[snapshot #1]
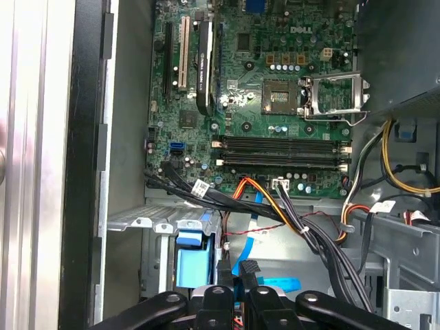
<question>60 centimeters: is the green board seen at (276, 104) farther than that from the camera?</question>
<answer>no</answer>
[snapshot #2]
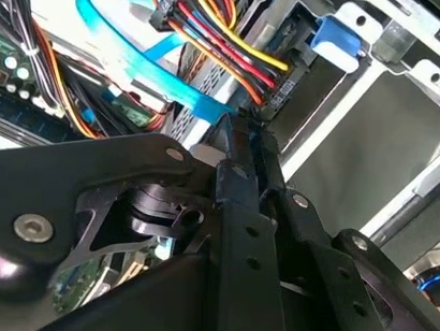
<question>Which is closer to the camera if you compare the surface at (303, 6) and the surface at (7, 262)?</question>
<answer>the surface at (7, 262)</answer>
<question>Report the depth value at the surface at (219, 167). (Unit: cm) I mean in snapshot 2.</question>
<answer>12.0 centimeters</answer>
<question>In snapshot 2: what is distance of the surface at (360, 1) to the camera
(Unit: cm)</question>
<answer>13.5 centimeters</answer>
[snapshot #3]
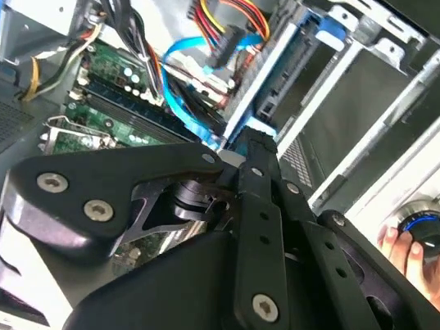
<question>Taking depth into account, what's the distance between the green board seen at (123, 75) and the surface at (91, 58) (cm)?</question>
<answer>3.5 centimeters</answer>
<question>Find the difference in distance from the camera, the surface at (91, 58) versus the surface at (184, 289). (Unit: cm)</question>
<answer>27.6 centimeters</answer>
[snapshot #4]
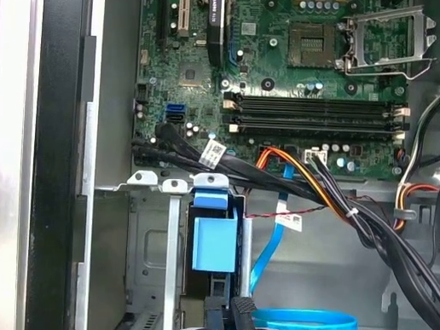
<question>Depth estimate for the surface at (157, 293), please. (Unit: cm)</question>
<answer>31.3 centimeters</answer>
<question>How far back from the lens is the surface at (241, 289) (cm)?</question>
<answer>17.5 centimeters</answer>
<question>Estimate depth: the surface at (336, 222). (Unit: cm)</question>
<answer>32.3 centimeters</answer>
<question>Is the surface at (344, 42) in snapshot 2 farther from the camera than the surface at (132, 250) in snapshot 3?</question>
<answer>no</answer>
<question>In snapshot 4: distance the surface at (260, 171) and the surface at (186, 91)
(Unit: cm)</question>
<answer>11.7 centimeters</answer>
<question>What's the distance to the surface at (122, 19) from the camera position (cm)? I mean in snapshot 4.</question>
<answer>26.5 centimeters</answer>
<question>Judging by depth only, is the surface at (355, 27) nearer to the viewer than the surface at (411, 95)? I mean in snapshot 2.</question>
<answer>yes</answer>
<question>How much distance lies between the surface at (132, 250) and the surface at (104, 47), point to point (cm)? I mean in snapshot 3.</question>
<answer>26.7 centimeters</answer>
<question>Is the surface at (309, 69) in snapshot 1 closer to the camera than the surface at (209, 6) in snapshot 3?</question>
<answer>no</answer>
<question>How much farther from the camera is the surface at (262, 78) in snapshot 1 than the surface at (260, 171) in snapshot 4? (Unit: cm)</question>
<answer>8.8 centimeters</answer>
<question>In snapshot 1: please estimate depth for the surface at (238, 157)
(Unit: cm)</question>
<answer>31.7 centimeters</answer>
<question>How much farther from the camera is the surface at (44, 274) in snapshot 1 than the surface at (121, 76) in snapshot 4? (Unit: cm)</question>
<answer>9.2 centimeters</answer>
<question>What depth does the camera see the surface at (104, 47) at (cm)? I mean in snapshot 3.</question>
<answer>33.9 centimeters</answer>
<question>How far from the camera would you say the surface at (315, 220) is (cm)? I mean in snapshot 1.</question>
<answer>33.2 centimeters</answer>
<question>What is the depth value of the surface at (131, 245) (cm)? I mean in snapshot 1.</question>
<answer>30.6 centimeters</answer>
